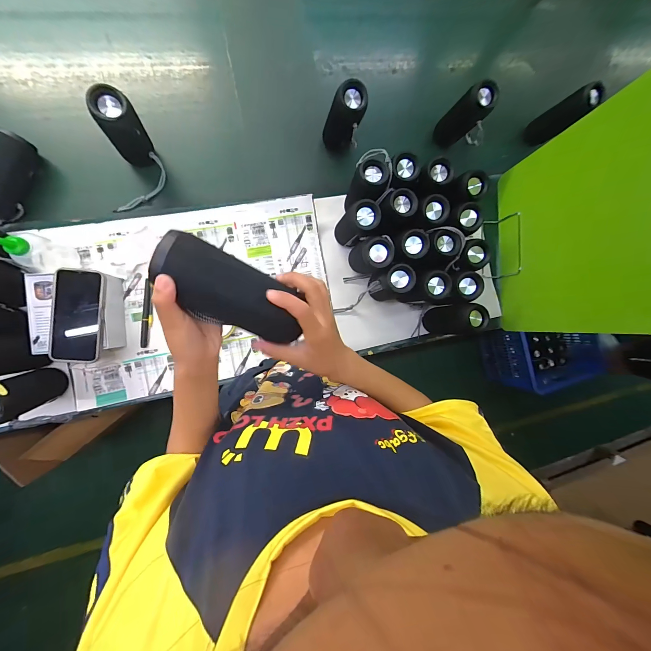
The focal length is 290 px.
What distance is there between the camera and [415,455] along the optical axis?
10.74 inches

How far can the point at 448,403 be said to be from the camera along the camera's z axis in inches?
16.06

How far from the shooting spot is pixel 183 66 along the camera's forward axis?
647mm

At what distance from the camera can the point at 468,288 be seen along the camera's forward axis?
23.96 inches

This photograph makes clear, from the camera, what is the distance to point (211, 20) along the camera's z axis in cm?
64.8

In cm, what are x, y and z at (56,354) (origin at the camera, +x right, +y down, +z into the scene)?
(-47.4, 5.2, 51.1)

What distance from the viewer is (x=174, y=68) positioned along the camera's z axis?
0.64 metres

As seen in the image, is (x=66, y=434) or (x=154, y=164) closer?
(x=154, y=164)

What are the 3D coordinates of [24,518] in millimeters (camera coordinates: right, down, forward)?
(-1288, 828, 1240)

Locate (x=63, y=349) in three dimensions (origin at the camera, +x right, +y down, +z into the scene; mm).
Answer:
(-464, 43, 512)

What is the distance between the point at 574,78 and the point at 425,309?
1078 mm

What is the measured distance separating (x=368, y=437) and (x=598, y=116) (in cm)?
73.6

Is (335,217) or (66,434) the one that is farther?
(66,434)

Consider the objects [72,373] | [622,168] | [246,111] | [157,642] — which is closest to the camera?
[157,642]

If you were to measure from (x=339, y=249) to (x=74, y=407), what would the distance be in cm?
63.8

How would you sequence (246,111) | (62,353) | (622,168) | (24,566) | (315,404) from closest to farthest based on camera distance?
(315,404), (622,168), (62,353), (246,111), (24,566)

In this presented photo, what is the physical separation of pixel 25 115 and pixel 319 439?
0.86 metres

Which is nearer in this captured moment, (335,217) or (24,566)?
(335,217)

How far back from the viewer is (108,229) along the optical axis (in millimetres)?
603

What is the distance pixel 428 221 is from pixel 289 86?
18.54 inches

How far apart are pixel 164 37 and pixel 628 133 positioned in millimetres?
920

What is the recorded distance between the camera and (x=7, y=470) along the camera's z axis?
92.1 cm

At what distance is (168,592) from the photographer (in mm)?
200
